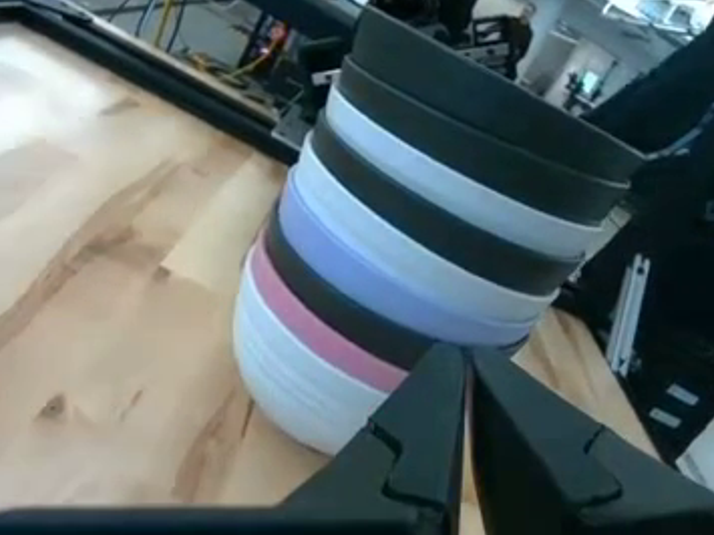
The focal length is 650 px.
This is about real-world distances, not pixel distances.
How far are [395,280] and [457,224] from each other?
0.036 m

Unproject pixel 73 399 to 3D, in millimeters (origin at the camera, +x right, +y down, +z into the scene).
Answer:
(-108, 50, 257)

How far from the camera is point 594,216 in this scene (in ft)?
0.823

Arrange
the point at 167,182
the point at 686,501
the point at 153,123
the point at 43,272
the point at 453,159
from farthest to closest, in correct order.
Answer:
the point at 153,123
the point at 167,182
the point at 43,272
the point at 453,159
the point at 686,501

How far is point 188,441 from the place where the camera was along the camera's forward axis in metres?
0.267

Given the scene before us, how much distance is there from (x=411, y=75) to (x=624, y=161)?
86 millimetres

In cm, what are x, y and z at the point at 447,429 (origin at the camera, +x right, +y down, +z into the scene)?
(1.0, 1.8, 7.3)

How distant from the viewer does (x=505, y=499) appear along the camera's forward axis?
0.259 ft

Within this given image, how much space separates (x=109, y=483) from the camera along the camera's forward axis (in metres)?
0.235

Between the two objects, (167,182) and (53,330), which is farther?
(167,182)

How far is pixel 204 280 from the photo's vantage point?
1.162ft

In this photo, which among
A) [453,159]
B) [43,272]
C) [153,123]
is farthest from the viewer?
[153,123]

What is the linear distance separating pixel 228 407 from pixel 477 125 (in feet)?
0.531

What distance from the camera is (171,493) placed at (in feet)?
0.800

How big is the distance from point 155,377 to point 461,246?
14.2 cm

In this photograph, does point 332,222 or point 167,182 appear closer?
point 332,222

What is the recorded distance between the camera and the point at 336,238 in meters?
0.274

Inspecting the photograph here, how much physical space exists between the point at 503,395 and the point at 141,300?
0.865 ft

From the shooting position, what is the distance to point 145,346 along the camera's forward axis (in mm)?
296

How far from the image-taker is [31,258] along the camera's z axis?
0.305 metres

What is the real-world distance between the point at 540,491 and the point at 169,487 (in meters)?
0.209

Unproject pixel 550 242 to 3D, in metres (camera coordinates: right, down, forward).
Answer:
(0.076, -0.010, 0.249)

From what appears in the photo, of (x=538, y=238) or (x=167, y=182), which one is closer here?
(x=538, y=238)
